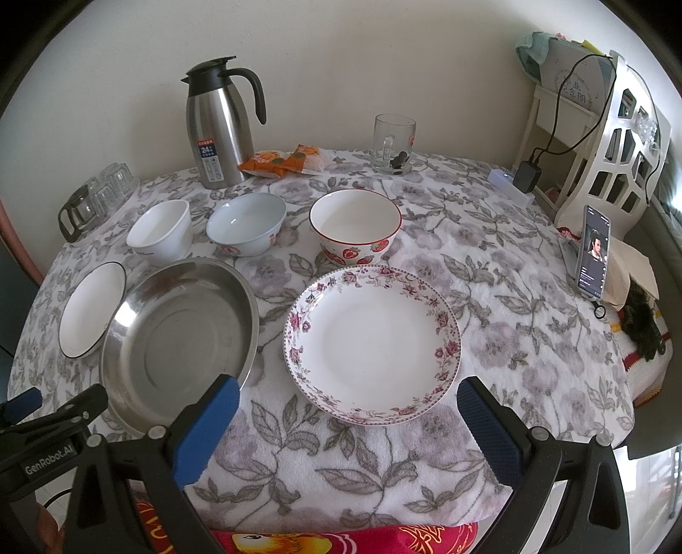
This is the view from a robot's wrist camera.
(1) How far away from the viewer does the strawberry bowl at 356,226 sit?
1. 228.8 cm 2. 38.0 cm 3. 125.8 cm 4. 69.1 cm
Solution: 2
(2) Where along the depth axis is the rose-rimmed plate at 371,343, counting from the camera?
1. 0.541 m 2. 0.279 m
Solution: 2
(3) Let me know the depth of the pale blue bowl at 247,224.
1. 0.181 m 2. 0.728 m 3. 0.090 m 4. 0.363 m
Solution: 4
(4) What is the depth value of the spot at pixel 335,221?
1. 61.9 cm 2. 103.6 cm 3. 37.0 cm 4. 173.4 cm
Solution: 3
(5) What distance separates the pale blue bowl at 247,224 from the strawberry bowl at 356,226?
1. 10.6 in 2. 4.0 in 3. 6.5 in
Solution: 3
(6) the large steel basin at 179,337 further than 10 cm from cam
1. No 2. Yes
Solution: 2
